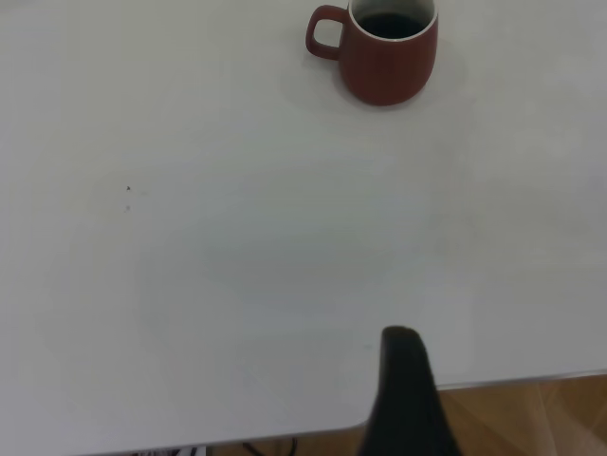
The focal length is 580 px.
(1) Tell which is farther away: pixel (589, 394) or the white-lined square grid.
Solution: I can't see the white-lined square grid here.
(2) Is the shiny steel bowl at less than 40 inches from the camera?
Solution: I don't see the shiny steel bowl anywhere in the frame.
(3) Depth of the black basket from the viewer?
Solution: There isn't a black basket in this view.
